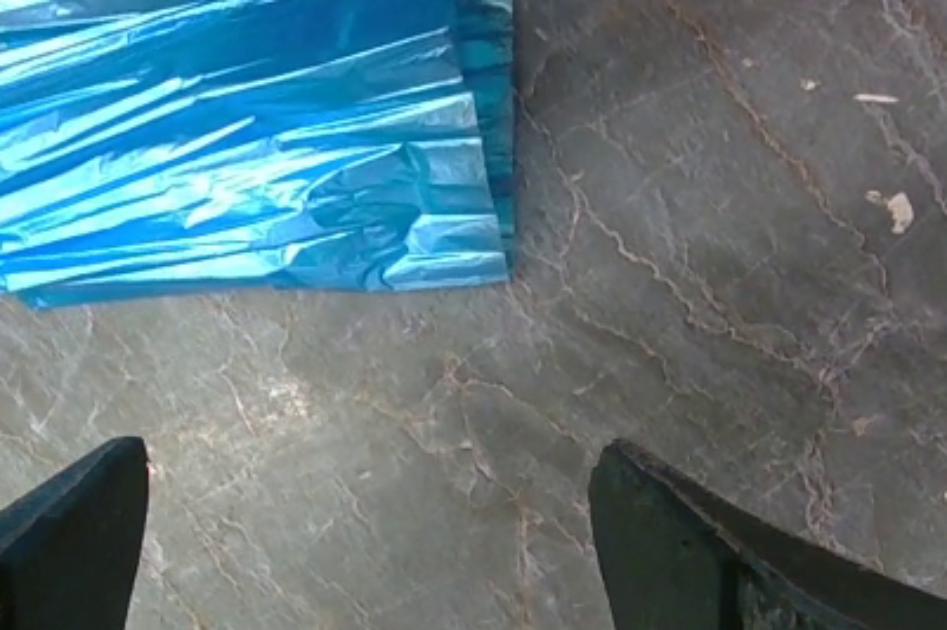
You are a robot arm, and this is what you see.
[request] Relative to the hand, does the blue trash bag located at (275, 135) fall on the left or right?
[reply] left
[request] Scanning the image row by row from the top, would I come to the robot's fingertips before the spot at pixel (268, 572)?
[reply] yes
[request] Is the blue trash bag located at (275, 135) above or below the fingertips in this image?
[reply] above
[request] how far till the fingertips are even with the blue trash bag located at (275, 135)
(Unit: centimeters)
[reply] 6
